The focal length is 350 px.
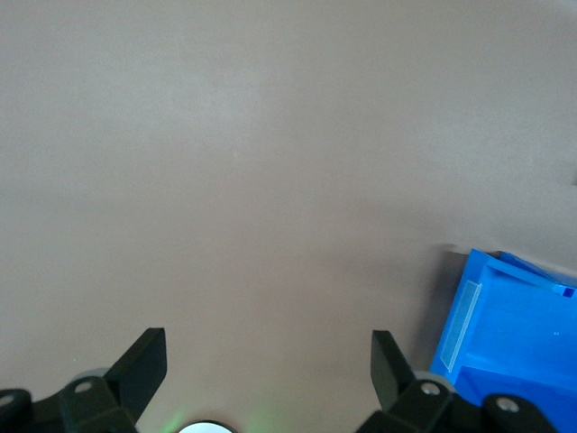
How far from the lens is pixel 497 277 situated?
58.8 cm

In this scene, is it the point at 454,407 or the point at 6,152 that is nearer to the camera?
the point at 454,407

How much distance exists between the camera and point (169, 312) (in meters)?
0.641

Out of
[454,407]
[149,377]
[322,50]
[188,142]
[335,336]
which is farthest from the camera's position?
[335,336]

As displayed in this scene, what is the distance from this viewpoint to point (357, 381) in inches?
25.41

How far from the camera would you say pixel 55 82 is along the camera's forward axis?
1.884 feet

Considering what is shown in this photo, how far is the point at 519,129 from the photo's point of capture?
543 millimetres

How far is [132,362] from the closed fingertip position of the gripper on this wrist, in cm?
6.4

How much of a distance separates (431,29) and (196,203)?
1.512 feet

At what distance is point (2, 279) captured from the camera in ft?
2.130

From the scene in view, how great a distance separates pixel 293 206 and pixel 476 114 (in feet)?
1.060

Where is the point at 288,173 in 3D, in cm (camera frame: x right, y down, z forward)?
(-0.4, -7.7, 57.9)

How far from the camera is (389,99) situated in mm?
547

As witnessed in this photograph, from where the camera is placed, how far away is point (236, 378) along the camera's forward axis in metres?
0.659

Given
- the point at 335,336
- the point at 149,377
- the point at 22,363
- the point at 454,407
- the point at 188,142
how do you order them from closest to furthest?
the point at 454,407 < the point at 149,377 < the point at 188,142 < the point at 335,336 < the point at 22,363

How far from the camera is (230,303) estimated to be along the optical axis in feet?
2.067

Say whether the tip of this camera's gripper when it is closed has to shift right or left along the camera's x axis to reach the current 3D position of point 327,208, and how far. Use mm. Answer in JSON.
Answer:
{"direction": "right", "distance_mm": 71}

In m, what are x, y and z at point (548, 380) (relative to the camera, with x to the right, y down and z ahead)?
(0.460, 0.286, 0.620)

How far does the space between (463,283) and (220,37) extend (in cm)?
55.7

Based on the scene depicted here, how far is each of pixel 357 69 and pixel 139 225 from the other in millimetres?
450

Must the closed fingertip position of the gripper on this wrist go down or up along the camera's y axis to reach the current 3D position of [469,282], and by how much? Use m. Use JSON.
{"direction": "down", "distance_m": 0.038}

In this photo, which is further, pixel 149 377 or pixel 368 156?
pixel 368 156

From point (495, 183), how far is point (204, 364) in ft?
1.982

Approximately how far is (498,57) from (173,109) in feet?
1.683

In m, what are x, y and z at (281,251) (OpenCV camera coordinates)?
(-0.016, 0.053, 0.606)

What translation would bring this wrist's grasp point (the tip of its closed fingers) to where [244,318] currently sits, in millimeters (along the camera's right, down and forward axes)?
(-74, 117, 470)
